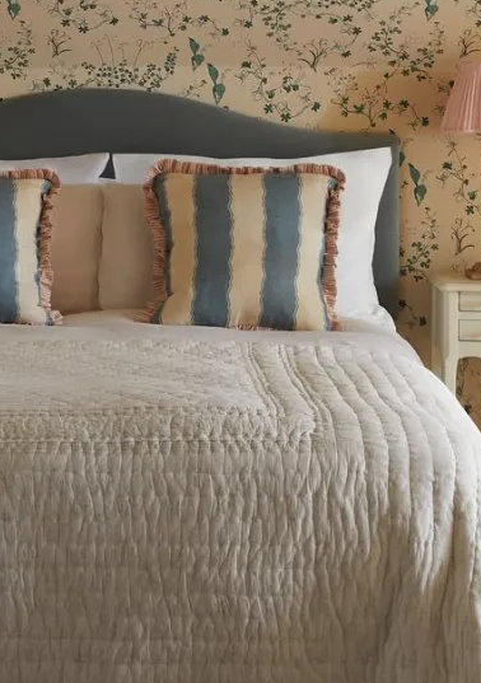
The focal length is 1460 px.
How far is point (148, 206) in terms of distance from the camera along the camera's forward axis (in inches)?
158

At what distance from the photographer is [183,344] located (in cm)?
339

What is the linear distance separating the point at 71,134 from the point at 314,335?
3.68 feet

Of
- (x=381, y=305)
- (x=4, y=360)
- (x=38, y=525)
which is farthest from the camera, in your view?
(x=381, y=305)

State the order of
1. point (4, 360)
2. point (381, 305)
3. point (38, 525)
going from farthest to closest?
point (381, 305)
point (4, 360)
point (38, 525)

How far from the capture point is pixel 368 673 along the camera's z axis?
2.64 metres

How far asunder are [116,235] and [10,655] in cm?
169

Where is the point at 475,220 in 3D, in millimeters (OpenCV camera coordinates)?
(718, -372, 4521)

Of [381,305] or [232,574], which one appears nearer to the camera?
[232,574]

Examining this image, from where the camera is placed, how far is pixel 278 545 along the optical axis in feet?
8.65

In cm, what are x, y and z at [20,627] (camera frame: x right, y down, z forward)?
(-39, 50, 262)

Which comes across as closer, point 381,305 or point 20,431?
point 20,431

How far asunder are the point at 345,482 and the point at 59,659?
0.59m

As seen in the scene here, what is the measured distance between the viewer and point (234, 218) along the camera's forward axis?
389 cm

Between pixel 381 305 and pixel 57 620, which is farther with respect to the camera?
pixel 381 305

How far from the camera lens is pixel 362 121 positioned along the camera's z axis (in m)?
4.47

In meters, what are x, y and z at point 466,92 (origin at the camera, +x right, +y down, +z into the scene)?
(0.65, -0.72, 4.20)

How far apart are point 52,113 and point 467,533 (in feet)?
7.32

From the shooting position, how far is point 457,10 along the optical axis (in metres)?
4.36

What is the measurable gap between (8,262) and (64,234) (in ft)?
1.01

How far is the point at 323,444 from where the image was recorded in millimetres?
2688

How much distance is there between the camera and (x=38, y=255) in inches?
155

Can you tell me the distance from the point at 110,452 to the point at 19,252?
4.37 feet
